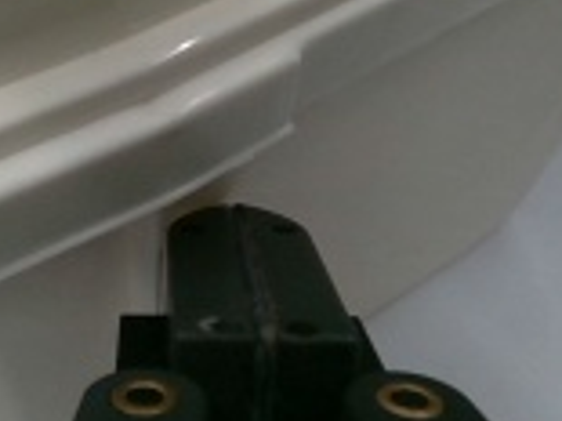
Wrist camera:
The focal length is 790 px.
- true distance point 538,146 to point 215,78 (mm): 144
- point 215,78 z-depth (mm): 78
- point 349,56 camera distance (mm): 90
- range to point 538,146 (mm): 204
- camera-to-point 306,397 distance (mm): 77
